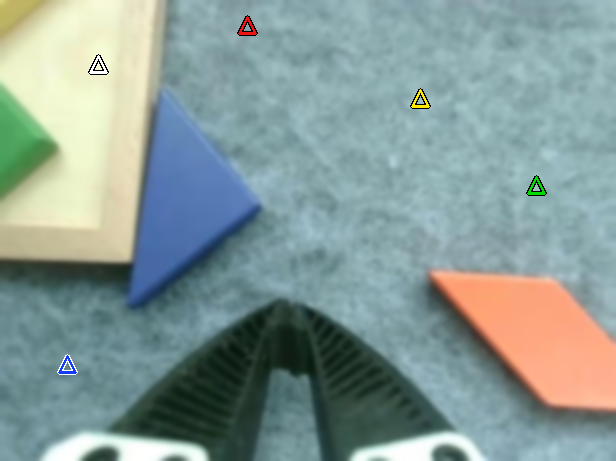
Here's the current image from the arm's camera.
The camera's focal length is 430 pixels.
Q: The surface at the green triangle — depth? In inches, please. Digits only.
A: 5.5
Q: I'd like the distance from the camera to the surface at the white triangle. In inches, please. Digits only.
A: 5.5
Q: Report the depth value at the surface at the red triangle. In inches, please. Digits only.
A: 5.7
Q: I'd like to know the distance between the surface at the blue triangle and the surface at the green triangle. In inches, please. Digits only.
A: 6.0
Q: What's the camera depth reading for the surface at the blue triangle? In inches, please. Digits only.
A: 5.0
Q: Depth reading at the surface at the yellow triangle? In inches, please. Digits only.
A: 5.6
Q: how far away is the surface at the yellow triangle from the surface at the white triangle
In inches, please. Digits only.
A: 4.1
